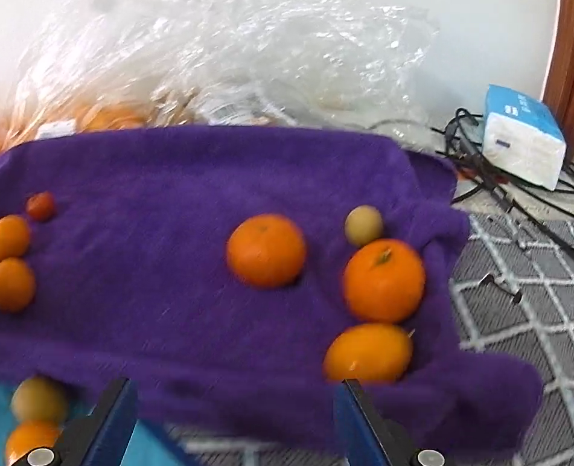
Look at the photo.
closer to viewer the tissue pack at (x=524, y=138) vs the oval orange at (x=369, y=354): oval orange
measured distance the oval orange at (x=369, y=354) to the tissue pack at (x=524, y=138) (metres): 0.294
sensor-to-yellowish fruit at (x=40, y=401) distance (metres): 0.126
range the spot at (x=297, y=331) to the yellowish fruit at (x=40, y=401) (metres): 0.129
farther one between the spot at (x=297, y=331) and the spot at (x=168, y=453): spot at (x=297, y=331)
